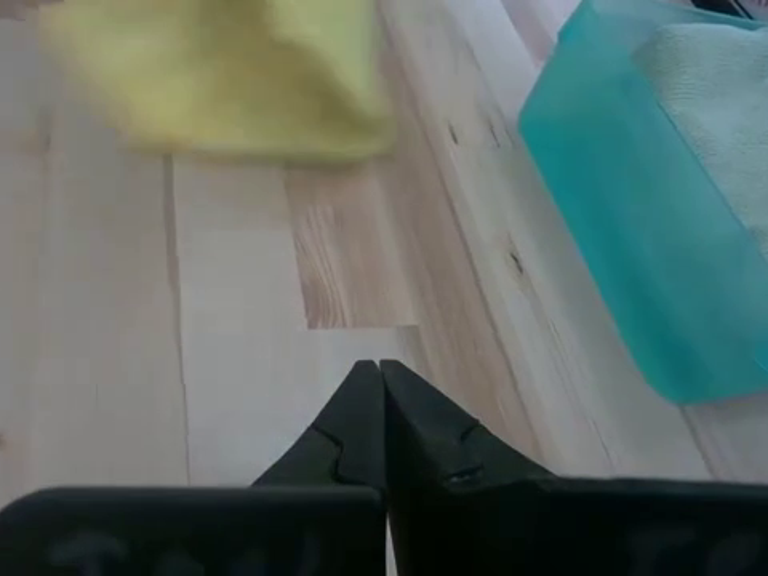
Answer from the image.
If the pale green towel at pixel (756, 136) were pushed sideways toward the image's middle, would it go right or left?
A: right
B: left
B

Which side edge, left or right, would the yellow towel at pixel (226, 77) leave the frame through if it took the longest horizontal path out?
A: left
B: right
B

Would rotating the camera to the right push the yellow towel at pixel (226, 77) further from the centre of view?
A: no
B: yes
B

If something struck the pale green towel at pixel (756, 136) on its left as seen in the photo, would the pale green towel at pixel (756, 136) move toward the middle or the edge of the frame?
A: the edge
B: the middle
A

